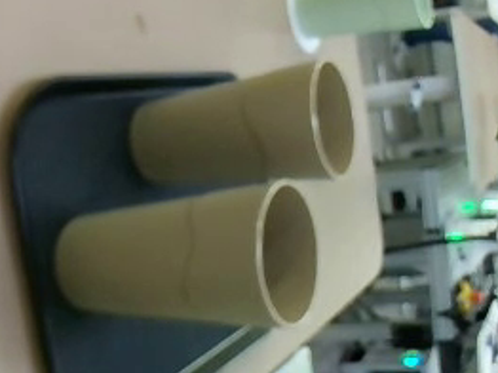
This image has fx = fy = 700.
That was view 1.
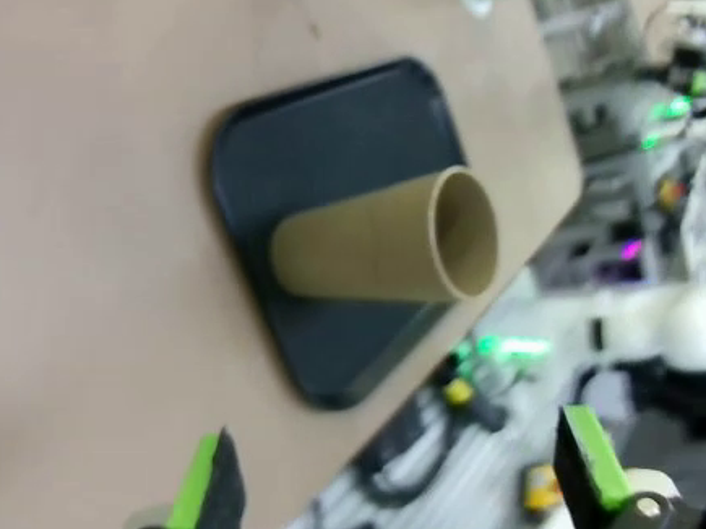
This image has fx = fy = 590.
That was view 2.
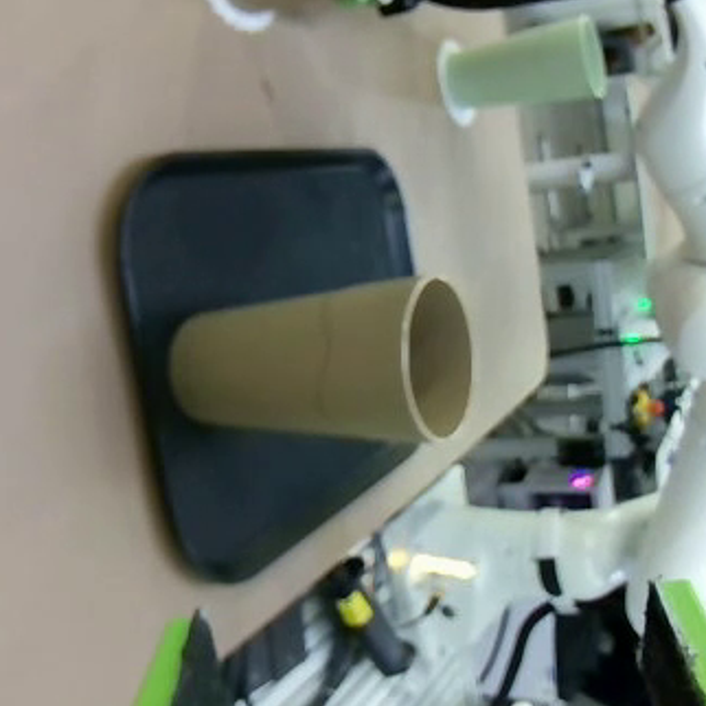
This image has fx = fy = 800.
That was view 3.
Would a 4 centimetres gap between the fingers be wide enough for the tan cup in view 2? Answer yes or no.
No.
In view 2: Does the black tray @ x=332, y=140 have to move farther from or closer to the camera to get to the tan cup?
closer
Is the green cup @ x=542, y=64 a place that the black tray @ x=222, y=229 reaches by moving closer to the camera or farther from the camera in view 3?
farther
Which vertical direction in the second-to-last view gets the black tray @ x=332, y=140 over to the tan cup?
down
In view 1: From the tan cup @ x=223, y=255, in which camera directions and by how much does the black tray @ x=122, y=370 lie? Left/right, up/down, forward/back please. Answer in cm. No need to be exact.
8 left / 9 down / 13 forward
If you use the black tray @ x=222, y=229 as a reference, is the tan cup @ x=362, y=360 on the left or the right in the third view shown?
right
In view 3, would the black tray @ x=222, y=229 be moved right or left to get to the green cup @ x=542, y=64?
right
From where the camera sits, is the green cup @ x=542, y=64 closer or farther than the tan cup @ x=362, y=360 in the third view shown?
farther
